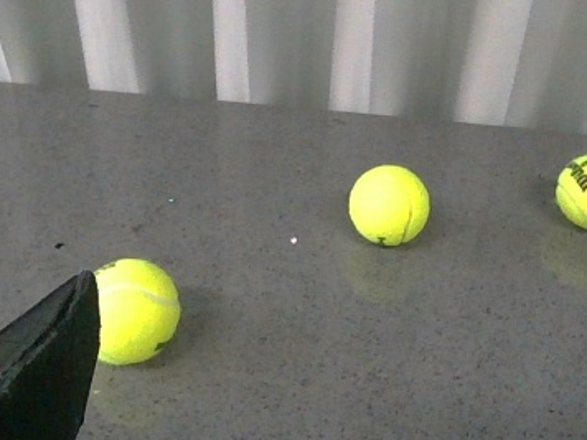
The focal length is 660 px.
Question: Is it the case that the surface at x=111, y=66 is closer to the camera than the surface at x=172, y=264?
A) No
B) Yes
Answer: A)

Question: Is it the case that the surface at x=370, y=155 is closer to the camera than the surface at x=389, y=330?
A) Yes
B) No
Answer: B)

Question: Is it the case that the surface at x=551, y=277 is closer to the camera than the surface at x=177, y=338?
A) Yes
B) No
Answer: B)

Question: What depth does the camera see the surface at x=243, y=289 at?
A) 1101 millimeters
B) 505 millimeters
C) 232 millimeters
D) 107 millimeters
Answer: B)

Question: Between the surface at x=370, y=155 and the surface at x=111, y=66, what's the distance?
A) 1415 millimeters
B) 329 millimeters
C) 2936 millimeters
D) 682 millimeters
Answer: B)

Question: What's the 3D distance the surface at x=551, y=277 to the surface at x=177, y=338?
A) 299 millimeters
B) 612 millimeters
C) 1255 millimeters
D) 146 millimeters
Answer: A)

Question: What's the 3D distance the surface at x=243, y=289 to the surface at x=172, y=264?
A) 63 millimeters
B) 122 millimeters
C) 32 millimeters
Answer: A)

